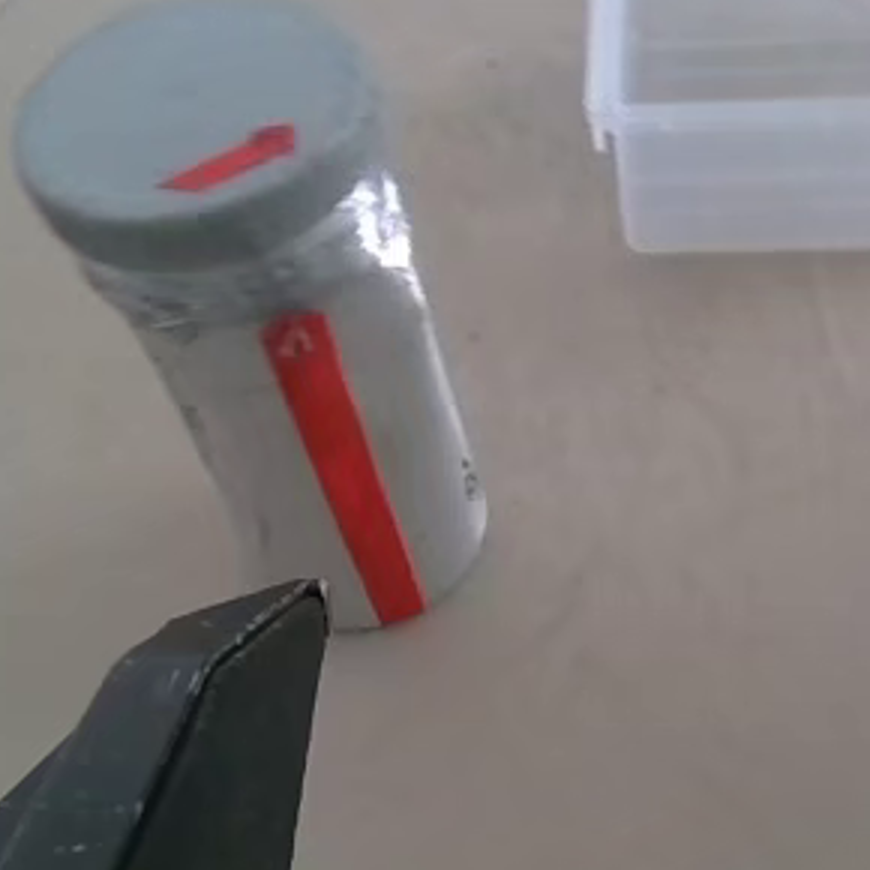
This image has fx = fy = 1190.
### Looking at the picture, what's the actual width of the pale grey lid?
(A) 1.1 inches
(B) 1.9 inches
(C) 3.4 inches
B

